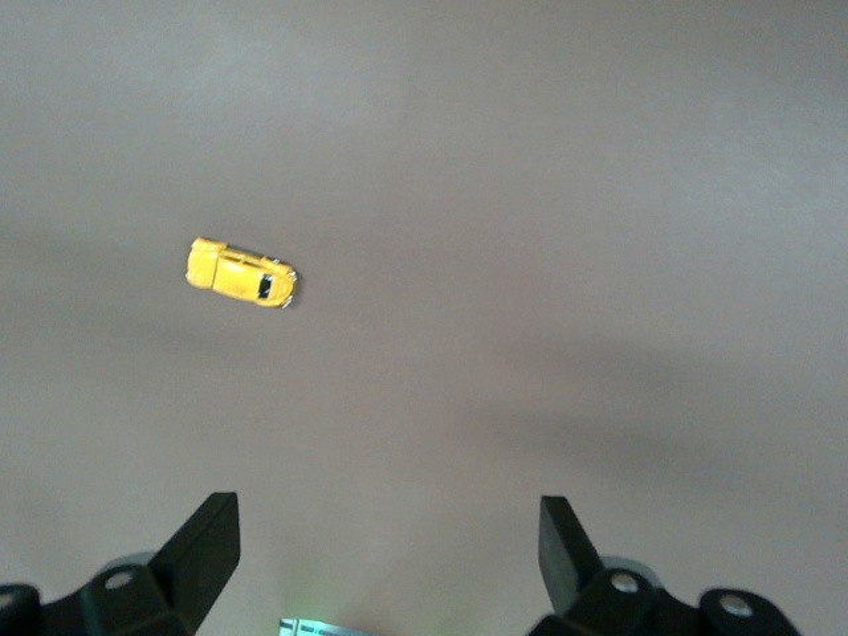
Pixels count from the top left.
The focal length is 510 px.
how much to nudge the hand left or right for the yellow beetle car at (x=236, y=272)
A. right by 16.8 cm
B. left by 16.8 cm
B

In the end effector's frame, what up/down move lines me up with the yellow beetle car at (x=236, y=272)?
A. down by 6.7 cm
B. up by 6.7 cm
B

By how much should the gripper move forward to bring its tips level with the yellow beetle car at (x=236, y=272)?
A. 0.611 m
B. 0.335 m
B

